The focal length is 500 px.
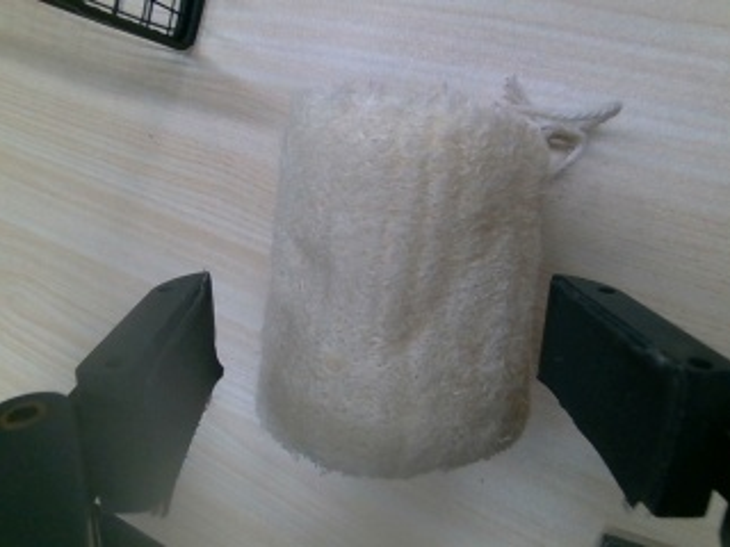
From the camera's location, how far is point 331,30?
5.98 inches

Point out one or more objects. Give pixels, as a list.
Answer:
- loofah roll [404,274]

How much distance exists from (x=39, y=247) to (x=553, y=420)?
8.13 inches

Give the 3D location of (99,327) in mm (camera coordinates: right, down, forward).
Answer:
(-109, 22, 197)

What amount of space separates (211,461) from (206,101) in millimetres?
136

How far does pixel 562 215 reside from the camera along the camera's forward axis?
0.14 metres

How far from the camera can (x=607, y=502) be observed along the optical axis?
0.15 m

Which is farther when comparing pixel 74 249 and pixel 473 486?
pixel 74 249

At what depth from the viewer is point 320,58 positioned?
0.15 meters

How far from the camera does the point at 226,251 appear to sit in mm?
174

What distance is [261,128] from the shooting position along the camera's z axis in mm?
164

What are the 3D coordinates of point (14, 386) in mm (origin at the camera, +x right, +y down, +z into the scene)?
(-162, 52, 218)

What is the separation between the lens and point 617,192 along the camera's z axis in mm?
137

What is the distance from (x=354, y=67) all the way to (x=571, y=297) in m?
0.10

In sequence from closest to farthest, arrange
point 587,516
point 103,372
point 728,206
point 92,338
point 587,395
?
point 103,372, point 587,395, point 728,206, point 587,516, point 92,338

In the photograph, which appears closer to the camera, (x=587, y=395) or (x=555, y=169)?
(x=587, y=395)

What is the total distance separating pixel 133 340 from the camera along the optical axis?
0.237 ft

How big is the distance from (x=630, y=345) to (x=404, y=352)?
0.03 meters
